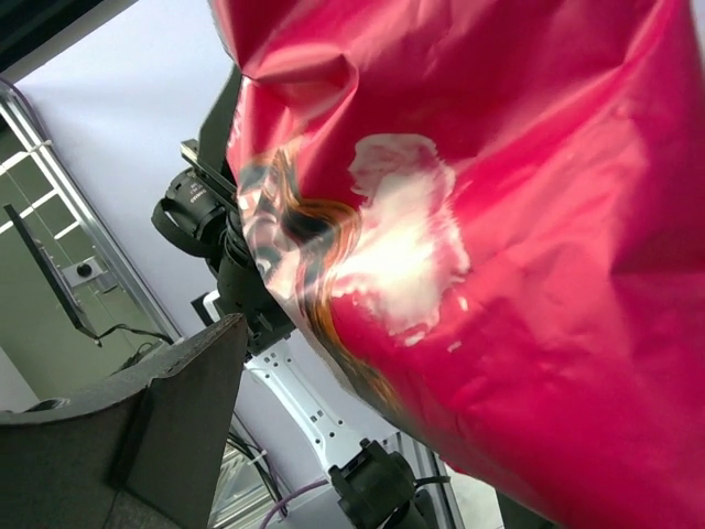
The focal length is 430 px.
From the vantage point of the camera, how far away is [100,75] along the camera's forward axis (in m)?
0.741

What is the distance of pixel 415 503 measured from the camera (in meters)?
0.596

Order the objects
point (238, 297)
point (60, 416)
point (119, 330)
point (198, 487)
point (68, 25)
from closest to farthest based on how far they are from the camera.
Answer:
point (60, 416), point (198, 487), point (238, 297), point (119, 330), point (68, 25)

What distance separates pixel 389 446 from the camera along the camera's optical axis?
2.608 feet

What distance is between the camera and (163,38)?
2.400ft

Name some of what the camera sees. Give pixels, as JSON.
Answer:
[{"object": "bag", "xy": [496, 219]}]

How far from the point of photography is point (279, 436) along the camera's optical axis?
2.685ft

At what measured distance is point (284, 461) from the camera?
2.708 feet

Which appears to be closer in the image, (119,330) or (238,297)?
(238,297)

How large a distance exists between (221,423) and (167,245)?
73.1 centimetres

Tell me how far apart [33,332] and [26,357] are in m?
0.138

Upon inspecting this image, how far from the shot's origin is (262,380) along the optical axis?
56.3 centimetres

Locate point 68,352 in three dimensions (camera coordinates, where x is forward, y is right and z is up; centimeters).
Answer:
(204.5, -138.0, -39.7)

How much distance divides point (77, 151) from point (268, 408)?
0.578 meters

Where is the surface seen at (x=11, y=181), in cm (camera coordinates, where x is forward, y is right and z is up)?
(116.9, -94.7, 24.1)

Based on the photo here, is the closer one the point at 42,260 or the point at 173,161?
the point at 42,260

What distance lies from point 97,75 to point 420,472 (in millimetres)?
858

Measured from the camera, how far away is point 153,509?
8.2cm
